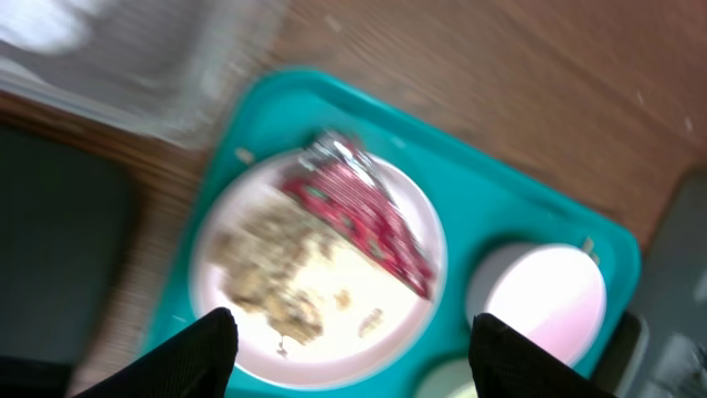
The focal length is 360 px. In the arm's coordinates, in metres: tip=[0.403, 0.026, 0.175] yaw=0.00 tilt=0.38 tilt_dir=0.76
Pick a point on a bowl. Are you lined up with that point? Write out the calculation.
Bowl: pixel (536, 285)
Where the gripper would land: (286, 200)
Error right in the image: about 0.213 m
Error up in the image: about -0.082 m
Image right, in the arm's axes = (cos(yaw), sin(yaw)) = (cos(0.00), sin(0.00)) = (1.000, 0.000)
Image up, in the arm's axes = (-sin(yaw), cos(yaw)) = (0.000, 1.000)
Move = error right * image right + error up * image up = 0.213 * (1.000, 0.000) + (-0.082) * (0.000, 1.000) = (0.213, -0.082) m
Target = tip + move = (0.403, 0.026) + (0.213, -0.082) = (0.616, -0.056) m
Distance to move = sqrt(0.213^2 + (-0.082)^2) = 0.228 m
Lined up (within 0.02 m)? 0.228 >= 0.02, so no
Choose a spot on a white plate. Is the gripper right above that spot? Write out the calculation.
White plate: pixel (329, 370)
Where the gripper would land: (286, 200)
Error right in the image: about 0.031 m
Error up in the image: about -0.143 m
Image right, in the arm's axes = (cos(yaw), sin(yaw)) = (cos(0.00), sin(0.00)) = (1.000, 0.000)
Image up, in the arm's axes = (-sin(yaw), cos(yaw)) = (0.000, 1.000)
Move = error right * image right + error up * image up = 0.031 * (1.000, 0.000) + (-0.143) * (0.000, 1.000) = (0.031, -0.143) m
Target = tip + move = (0.403, 0.026) + (0.031, -0.143) = (0.434, -0.117) m
Distance to move = sqrt(0.031^2 + (-0.143)^2) = 0.146 m
Lined up (within 0.02 m)? 0.146 >= 0.02, so no
